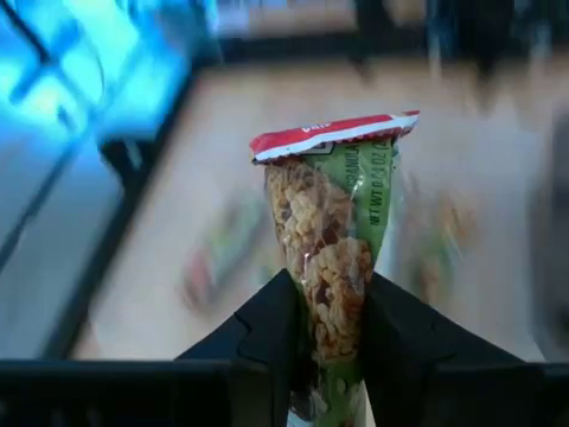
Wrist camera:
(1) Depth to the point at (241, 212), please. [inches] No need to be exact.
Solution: 15 in
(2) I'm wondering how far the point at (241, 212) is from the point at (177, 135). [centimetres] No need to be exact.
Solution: 16 cm
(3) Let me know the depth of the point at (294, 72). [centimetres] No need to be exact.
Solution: 49 cm
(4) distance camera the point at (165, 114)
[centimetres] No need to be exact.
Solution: 49 cm
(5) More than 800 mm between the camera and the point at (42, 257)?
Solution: Yes
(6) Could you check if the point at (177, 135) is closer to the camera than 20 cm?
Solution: No
